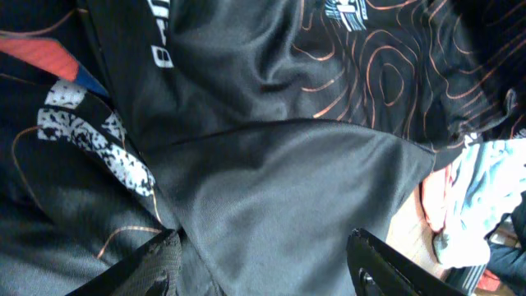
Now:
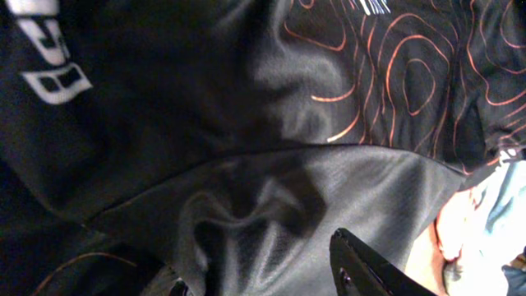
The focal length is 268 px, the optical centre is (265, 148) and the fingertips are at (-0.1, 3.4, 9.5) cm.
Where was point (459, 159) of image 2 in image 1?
[429, 140]
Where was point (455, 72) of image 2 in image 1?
[421, 74]
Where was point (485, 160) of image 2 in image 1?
[449, 143]
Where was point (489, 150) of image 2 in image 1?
[452, 135]
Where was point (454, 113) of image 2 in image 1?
[423, 105]
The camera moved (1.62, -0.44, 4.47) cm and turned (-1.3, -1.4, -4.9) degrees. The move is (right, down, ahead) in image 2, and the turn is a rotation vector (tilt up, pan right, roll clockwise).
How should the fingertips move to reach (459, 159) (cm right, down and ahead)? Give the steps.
Same point in image 1: (429, 140)
Lens distortion: small
Corrected for the turn = (429, 140) rotated by (1.3, 1.4, 4.9) degrees = (439, 148)
Shift in x = 439 − 459 = -20 px
Pixels from centre = 439 − 265 = 174 px
Depth = (focal length × move right − pixels from centre × move ahead) ÷ shift = (268 × 1.62 − 174 × 4.47) ÷ (-20) = (434.16 − 777.78) ÷ (-20) = -343.62 ÷ (-20) = 17.2 cm
Right of the camera ≈ 12.7 cm
Down from the camera ≈ 0.7 cm
From the fingertips = (right, down, depth) − fingertips = (12.7, 0.7, 17.2) − (-0.1, 3.4, 9.5) = (12.8, -2.7, 7.7) cm
Between the fingers? no
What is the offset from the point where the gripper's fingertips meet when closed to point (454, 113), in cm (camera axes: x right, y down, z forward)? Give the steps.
Same point in image 1: (423, 105)
Lens distortion: small
Corrected for the turn = (423, 105) rotated by (1.3, 1.4, 4.9) degrees = (436, 112)
Shift in x = 436 − 454 = -18 px
Pixels from centre = 436 − 265 = 171 px
Depth = (focal length × move right − pixels from centre × move ahead) ÷ shift = (268 × 1.62 − 171 × 4.47) ÷ (-18) = (434.16 − 764.37) ÷ (-18) = -330.21 ÷ (-18) = 18.3 cm
Right of the camera ≈ 13.1 cm
Down from the camera ≈ -2.4 cm
From the fingertips = (right, down, depth) − fingertips = (13.1, -2.4, 18.3) − (-0.1, 3.4, 9.5) = (13.2, -5.8, 8.8) cm
Between the fingers? no
